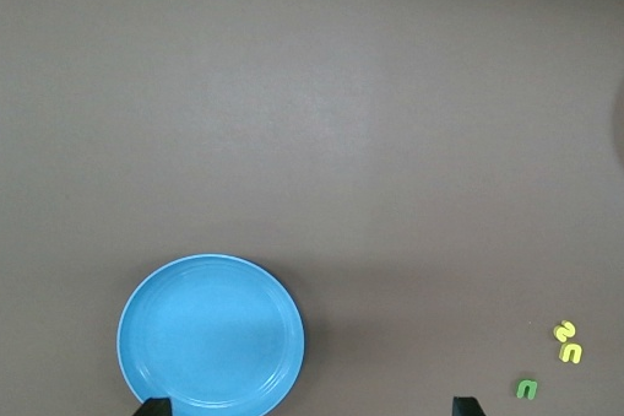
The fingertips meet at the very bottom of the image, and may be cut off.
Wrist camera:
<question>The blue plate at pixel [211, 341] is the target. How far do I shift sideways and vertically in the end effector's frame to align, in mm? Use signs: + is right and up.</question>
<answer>-139, -98</answer>
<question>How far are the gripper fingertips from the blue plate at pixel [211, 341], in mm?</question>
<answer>399</answer>
